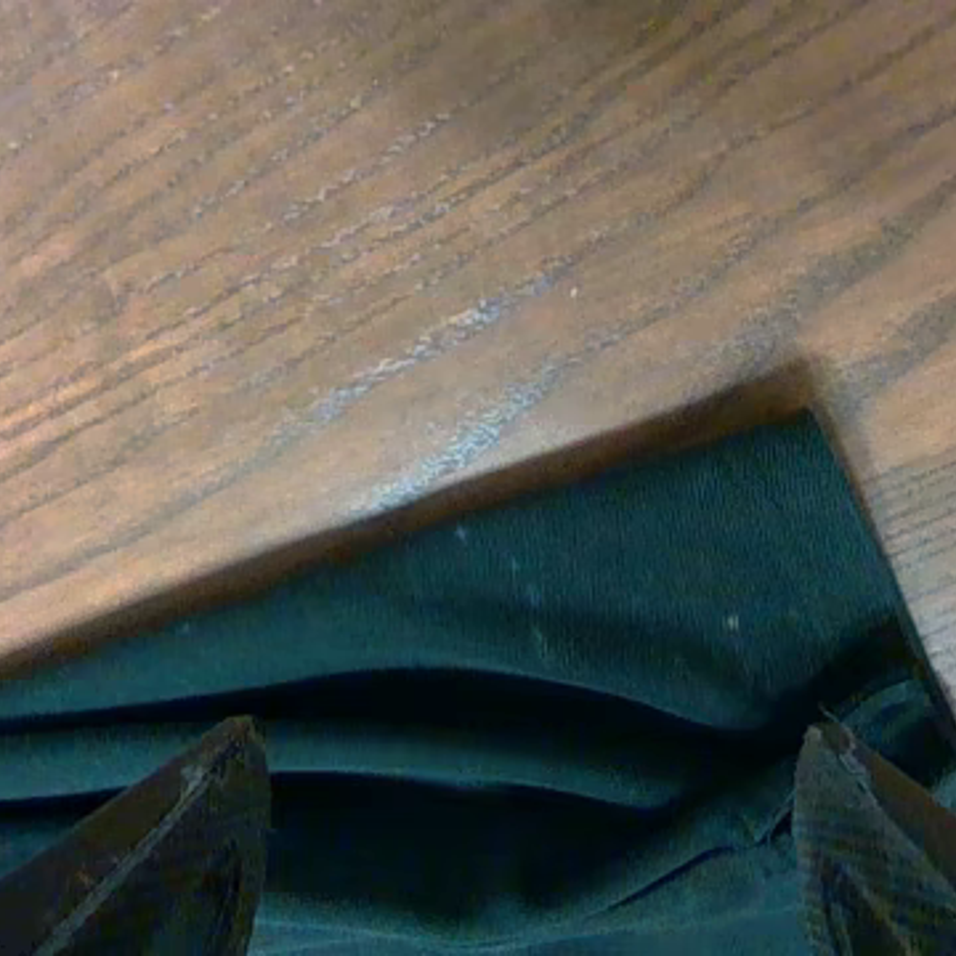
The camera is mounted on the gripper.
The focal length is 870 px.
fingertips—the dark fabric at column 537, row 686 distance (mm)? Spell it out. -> One hundred ten millimetres
